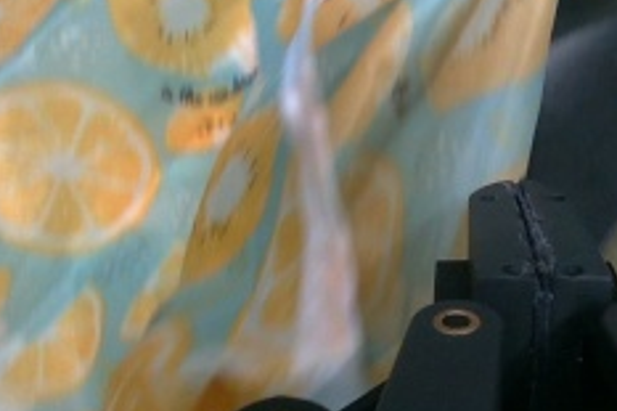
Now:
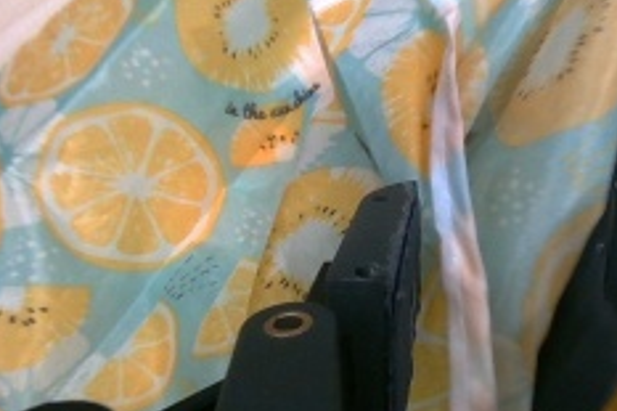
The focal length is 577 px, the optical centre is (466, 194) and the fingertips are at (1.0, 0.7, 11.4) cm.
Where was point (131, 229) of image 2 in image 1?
[57, 212]
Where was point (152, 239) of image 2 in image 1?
[80, 223]
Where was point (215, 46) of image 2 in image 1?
[150, 29]
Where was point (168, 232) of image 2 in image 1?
[97, 215]
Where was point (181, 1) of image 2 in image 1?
out of view
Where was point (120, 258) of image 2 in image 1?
[45, 241]
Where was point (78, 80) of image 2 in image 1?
[2, 58]
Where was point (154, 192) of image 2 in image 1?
[84, 174]
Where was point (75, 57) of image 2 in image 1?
[1, 35]
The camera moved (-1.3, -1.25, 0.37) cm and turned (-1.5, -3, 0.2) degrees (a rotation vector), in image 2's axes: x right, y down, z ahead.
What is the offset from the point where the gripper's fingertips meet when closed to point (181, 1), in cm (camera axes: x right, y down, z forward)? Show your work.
In image 1: out of view, so can't triangulate
Depth by eye ≈ 18.6 cm
Right of the camera = (x - centre x) × depth / focal length = (181 - 466) × 18.6 / 577 = -9.2 cm
Down from the camera = (y - centre y) × depth / focal length = (1 - 194) × 18.6 / 577 = -6.2 cm
Offset = (right, down, depth) - fingertips = (-9.2, -6.2, 18.6) - (1.0, 0.7, 11.4) = (-10.2, -6.9, 7.2) cm
Between the fingers? no
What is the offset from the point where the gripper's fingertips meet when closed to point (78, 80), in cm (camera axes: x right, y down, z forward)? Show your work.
In image 1: (2, 58)
Lens distortion: small
Corrected for the turn = (2, 58) rotated by (1.5, 3, -0.2) degrees = (47, 49)
Disparity in x = 47 - 78 = -31 px
Pixels from centre = 47 - 466 = -419 px
Depth = (focal length × move right - pixels from centre × move ahead) / disparity = (577 × (-1.3) - (-419) × 0.37) / (-31) = (-750.1 - (-155.03)) / (-31) = -595.07 / (-31) = 19.2 cm
Right of the camera ≈ -13.1 cm
Down from the camera ≈ -3.8 cm
Offset = (right, down, depth) - fingertips = (-13.1, -3.8, 19.2) - (1.0, 0.7, 11.4) = (-14.1, -4.5, 7.8) cm
Between the fingers? no
